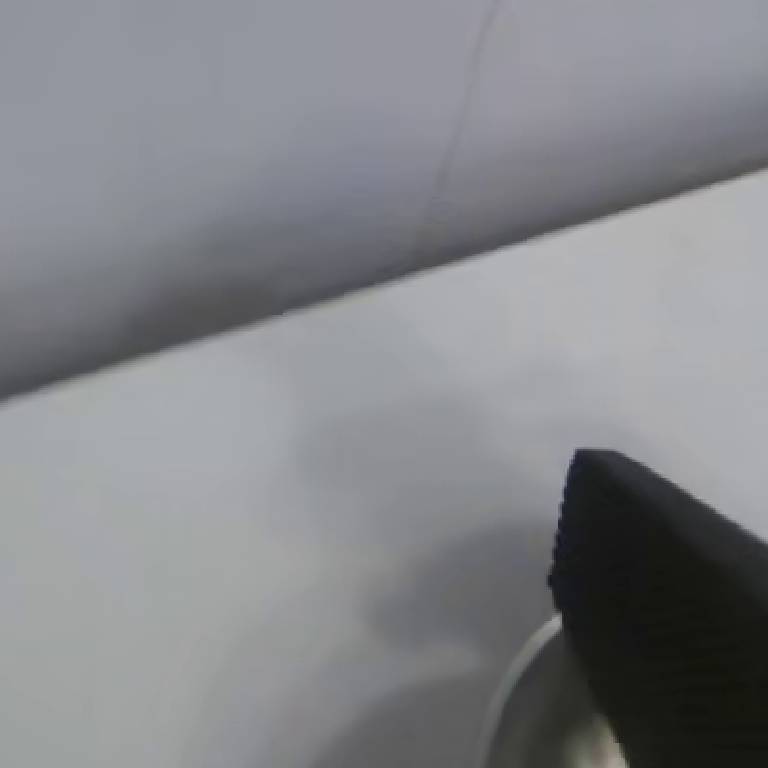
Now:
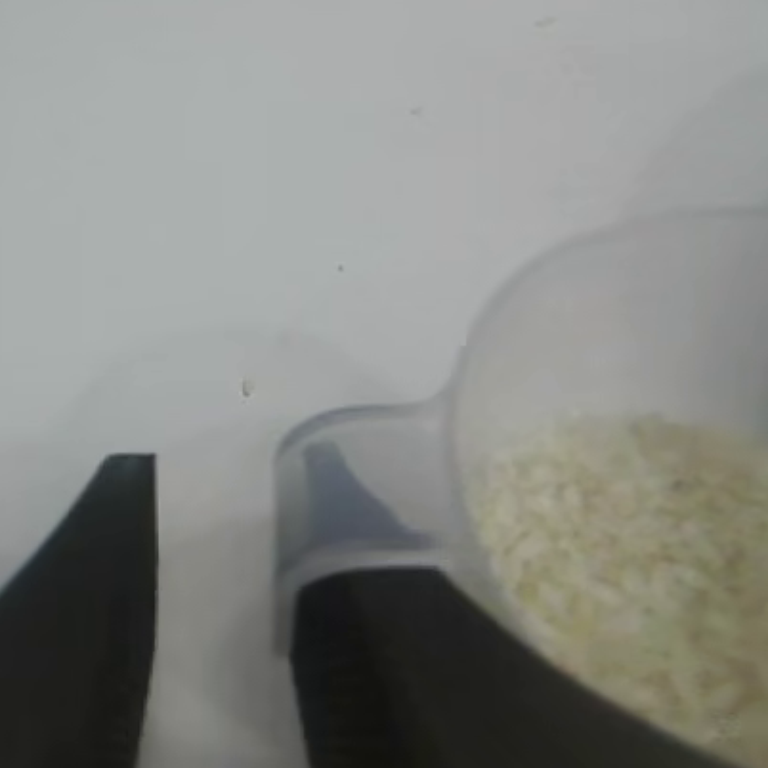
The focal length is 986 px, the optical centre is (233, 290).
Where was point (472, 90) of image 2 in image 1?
[93, 678]
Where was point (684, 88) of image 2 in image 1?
[216, 670]
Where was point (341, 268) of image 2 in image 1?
out of view
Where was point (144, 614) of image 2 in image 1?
on the gripper
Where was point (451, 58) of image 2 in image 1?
[79, 644]
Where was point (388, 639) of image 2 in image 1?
on the gripper
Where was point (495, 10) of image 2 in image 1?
[105, 589]
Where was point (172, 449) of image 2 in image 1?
out of view
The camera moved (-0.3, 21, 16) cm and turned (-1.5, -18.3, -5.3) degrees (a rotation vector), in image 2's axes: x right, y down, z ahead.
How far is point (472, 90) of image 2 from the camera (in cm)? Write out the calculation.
Match in image 1: (93, 678)
Lens distortion: small
Corrected for the turn = (93, 678) rotated by (1.5, 18.3, 5.3) degrees = (376, 649)
Parallax in y = 649 − 90 = 559 px
Pixels from centre = 649 − 290 = 359 px
Depth = (focal length × move down − pixels from centre × move ahead) ÷ parallax = (986 × 21 − 359 × 16) ÷ 559 = (20706 − 5744) ÷ 559 = 14962 ÷ 559 = 26.8 cm
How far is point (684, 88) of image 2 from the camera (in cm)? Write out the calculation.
Match in image 1: (216, 670)
Lens distortion: small
Corrected for the turn = (216, 670) rotated by (1.5, 18.3, 5.3) degrees = (502, 667)
Parallax in y = 667 − 88 = 579 px
Pixels from centre = 667 − 290 = 377 px
Depth = (focal length × move down − pixels from centre × move ahead) ÷ parallax = (986 × 21 − 377 × 16) ÷ 579 = (20706 − 6032) ÷ 579 = 14674 ÷ 579 = 25.3 cm
